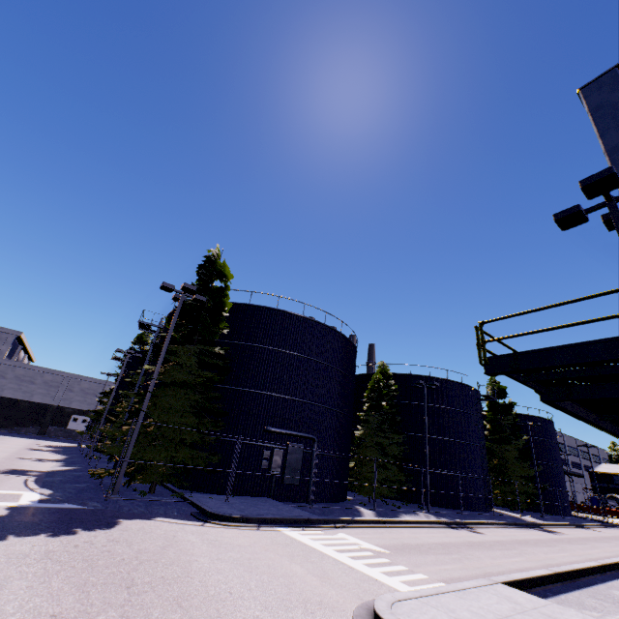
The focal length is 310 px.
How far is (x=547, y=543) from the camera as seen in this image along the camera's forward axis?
18219mm

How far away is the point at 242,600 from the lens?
20.2 ft

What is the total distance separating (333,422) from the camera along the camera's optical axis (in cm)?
2284

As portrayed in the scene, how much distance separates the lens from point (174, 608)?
18.0 ft

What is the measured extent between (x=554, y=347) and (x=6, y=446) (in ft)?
140

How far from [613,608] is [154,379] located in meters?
18.6

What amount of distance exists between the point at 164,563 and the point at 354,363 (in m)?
21.9

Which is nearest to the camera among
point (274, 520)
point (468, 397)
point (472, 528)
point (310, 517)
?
point (274, 520)

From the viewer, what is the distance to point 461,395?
111 feet

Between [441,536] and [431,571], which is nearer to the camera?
[431,571]

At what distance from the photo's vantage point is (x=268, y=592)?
666 cm

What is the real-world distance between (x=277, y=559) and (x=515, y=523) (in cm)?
2428

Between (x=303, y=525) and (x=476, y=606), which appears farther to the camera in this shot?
(x=303, y=525)

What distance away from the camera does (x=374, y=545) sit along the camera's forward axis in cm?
1186

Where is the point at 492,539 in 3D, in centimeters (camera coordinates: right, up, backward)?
(1001, -1255, -1691)

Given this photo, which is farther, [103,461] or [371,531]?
[103,461]

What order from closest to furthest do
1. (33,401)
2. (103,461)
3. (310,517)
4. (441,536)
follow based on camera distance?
(310,517), (441,536), (103,461), (33,401)

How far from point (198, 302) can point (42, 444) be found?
36.8 meters

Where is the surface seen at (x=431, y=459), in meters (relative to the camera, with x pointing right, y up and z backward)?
(11.98, -14.72, -30.30)

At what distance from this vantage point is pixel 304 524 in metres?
13.5

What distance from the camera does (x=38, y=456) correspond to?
25.3 meters

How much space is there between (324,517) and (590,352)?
43.4 feet

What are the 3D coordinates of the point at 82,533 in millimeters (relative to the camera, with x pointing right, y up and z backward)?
(-6349, -6268, -8664)
